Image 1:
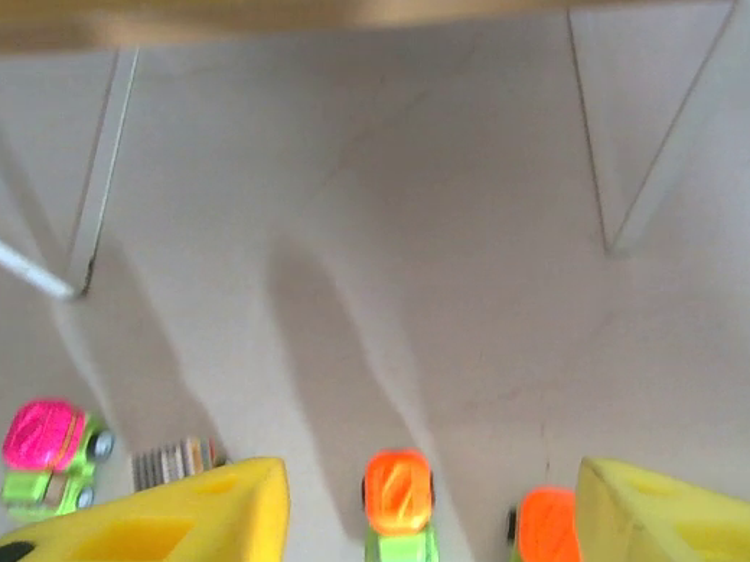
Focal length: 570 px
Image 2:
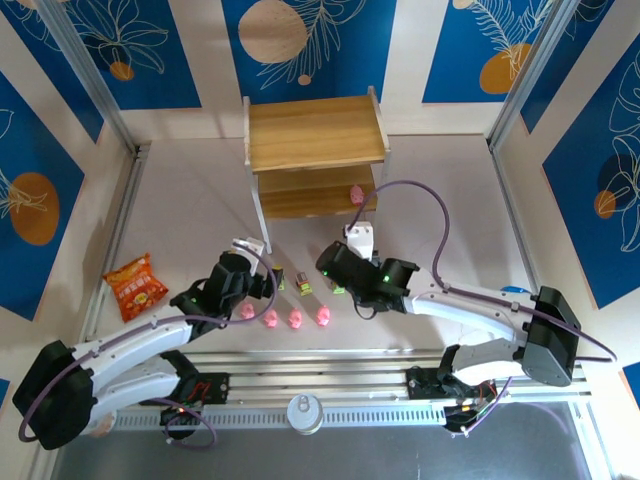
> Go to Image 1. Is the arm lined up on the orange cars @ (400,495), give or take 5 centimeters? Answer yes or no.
no
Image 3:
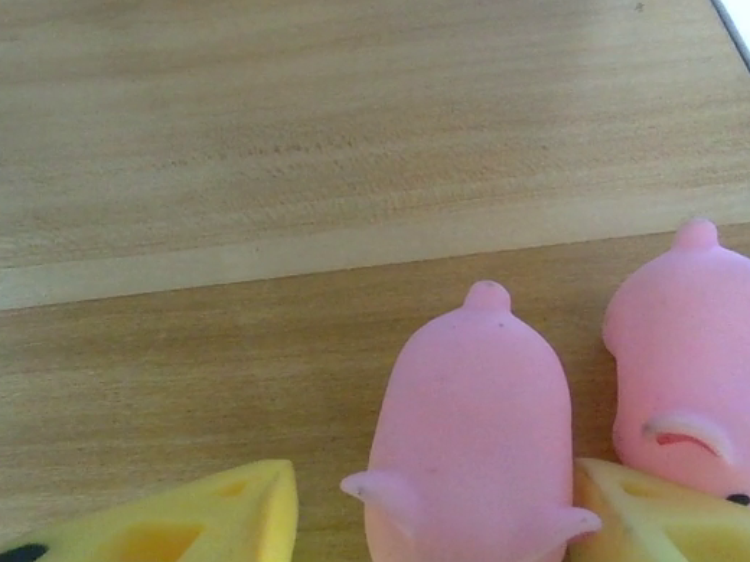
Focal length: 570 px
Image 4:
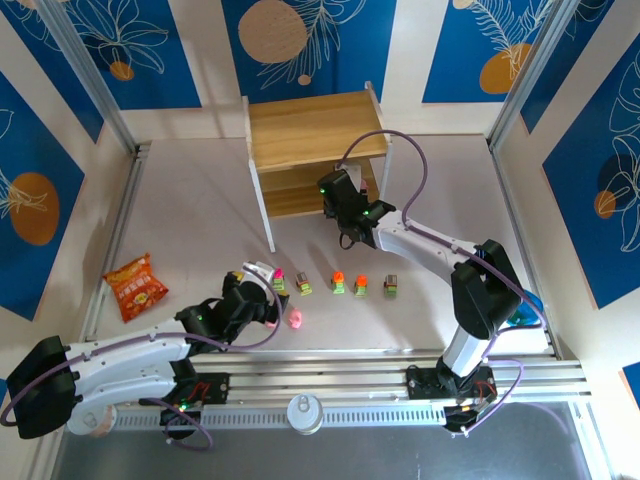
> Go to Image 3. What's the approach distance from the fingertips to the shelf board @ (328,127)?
That'd be 6.9 centimeters.
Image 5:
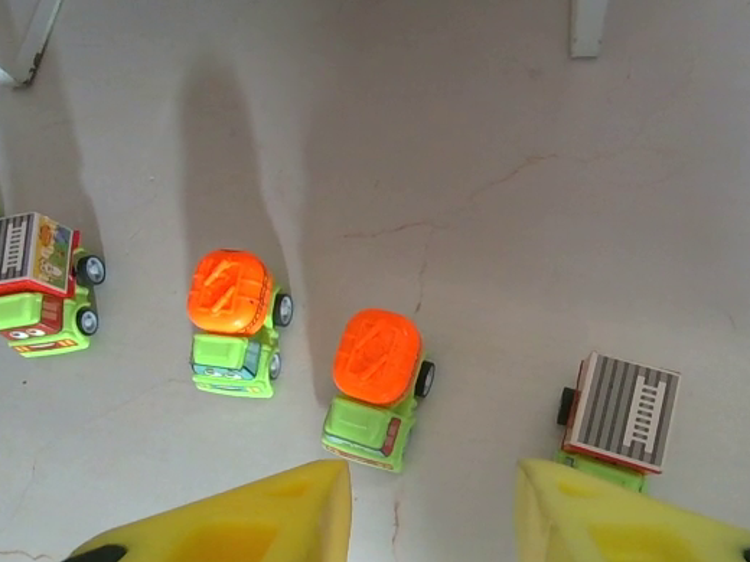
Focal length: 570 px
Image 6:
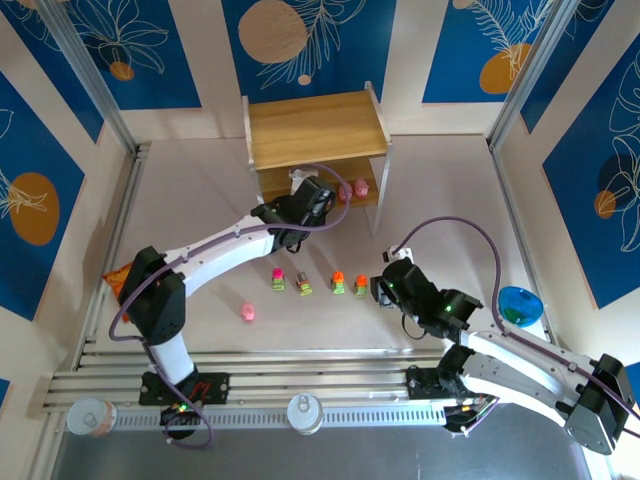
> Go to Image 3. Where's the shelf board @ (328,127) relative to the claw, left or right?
Left, judging by the image.
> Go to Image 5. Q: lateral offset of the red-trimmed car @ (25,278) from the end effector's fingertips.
Close to 15.0 centimeters to the left.
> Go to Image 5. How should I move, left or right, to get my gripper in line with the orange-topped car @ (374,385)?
My answer: left.
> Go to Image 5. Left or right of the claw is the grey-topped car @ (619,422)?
Right, that's it.
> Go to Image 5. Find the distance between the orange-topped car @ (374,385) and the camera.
Its depth is about 17.6 centimeters.
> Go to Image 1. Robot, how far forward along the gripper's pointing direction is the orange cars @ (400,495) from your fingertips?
Approx. 8.5 centimeters.
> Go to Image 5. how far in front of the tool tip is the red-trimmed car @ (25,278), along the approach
The red-trimmed car @ (25,278): 11.6 centimeters.
